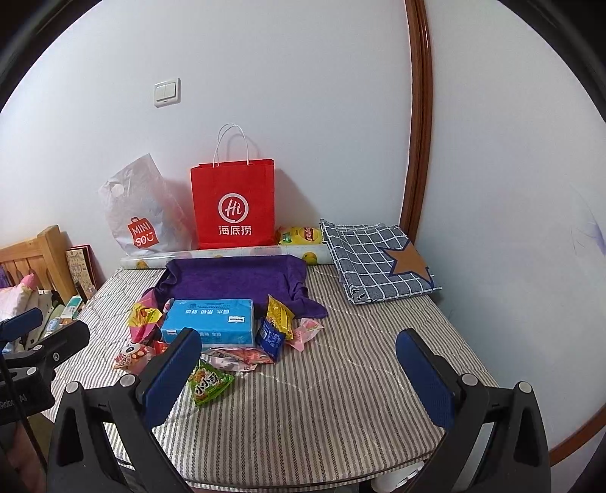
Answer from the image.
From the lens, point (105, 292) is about 47 centimetres away.
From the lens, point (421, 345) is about 9 centimetres away.
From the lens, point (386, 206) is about 77 centimetres away.
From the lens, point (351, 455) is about 22 centimetres away.
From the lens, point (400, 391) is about 30 centimetres away.
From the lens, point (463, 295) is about 52 centimetres away.
